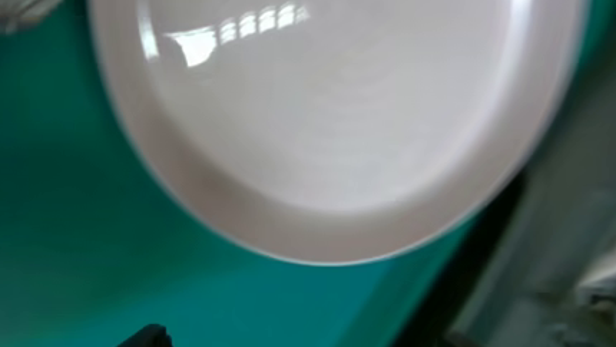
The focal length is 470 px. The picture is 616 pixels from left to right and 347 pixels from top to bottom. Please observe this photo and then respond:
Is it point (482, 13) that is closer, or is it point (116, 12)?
point (116, 12)

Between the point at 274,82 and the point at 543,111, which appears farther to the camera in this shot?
the point at 543,111

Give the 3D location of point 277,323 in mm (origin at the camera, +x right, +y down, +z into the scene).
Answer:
(-13, 65, 202)

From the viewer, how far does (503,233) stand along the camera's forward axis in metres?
0.21

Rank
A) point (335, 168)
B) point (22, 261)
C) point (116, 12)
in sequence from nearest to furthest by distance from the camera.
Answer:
point (116, 12) → point (22, 261) → point (335, 168)

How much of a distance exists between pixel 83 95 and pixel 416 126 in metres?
0.12

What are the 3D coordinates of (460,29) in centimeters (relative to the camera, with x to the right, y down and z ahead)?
(6.1, -5.8, 18.9)

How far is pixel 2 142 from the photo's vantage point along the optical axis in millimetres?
142

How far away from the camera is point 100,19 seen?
5.11 inches

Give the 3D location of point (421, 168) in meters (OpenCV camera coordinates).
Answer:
(0.049, -0.002, 0.201)

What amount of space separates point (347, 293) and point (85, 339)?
0.11 meters

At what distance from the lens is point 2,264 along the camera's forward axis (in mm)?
152

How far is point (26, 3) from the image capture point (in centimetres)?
11.3

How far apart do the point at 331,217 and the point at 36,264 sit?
108 millimetres

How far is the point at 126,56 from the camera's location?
0.446 ft

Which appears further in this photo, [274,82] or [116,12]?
[274,82]

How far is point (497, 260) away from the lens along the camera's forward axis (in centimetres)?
20.5

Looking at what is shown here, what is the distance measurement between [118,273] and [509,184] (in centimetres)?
17.2

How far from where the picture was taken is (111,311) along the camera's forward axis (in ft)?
0.56

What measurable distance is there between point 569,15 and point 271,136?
134 mm

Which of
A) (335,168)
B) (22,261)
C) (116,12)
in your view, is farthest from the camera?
(335,168)

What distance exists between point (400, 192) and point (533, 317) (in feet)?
0.24

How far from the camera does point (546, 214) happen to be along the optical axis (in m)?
0.20
